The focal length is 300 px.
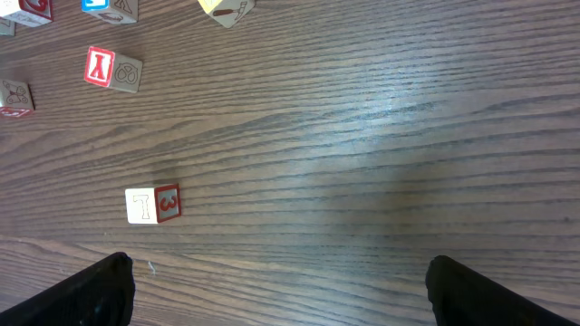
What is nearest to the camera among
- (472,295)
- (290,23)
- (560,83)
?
(472,295)

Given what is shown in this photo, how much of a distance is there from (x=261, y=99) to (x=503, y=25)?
0.542 feet

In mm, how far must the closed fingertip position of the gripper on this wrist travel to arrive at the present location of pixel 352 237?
131

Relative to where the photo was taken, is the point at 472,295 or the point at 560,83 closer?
the point at 472,295

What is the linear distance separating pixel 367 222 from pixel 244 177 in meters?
0.102

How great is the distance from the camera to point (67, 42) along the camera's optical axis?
0.297m

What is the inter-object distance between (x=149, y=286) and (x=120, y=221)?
70mm

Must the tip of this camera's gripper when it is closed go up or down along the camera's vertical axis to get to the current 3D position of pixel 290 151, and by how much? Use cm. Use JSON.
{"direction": "up", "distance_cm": 4.3}

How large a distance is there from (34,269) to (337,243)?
35.4 centimetres

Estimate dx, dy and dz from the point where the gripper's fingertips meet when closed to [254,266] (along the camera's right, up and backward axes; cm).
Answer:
(-2.7, -5.2, -14.8)

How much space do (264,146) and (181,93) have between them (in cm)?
9.0

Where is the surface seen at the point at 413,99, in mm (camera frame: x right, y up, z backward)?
(85, 42, -196)

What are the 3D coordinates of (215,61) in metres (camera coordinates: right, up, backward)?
(-0.060, 0.083, -0.243)

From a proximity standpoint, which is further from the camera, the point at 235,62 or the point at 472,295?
the point at 235,62

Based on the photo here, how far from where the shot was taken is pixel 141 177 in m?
0.276

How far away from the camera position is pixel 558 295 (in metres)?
0.177

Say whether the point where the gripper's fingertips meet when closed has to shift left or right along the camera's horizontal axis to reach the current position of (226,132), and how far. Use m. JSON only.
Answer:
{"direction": "left", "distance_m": 0.051}

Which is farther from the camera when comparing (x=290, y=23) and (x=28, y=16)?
(x=28, y=16)

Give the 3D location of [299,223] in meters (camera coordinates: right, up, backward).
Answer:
(0.009, -0.048, -0.228)

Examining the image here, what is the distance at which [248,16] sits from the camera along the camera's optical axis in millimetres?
231

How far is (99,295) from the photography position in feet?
0.251

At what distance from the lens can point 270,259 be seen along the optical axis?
0.238 m

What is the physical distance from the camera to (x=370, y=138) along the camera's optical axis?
207 millimetres

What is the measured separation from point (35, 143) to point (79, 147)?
0.222 ft

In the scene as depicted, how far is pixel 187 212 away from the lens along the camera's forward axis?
262 mm

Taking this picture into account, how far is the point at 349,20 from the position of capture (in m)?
0.207

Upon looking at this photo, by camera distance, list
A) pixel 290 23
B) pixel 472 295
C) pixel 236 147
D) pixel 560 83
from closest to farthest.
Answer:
pixel 472 295
pixel 560 83
pixel 290 23
pixel 236 147
